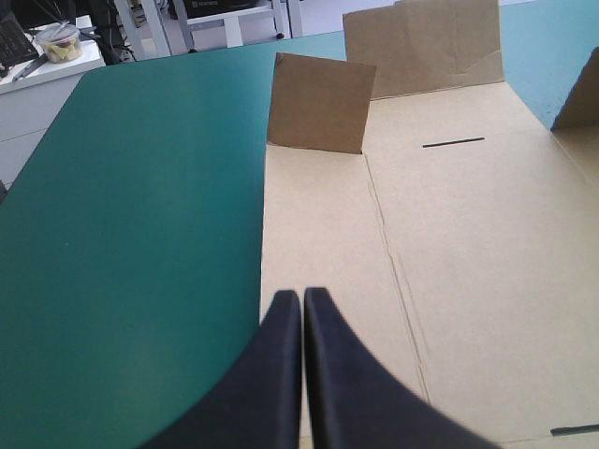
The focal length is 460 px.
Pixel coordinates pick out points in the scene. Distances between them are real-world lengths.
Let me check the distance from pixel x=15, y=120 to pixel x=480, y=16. 1268 mm
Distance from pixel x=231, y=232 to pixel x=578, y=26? 546 mm
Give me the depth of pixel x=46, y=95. 1281 mm
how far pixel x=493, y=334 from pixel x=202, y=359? 187 mm
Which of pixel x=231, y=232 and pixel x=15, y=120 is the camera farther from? Pixel x=15, y=120
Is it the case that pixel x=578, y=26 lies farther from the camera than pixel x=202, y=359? Yes
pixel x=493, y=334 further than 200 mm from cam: Yes
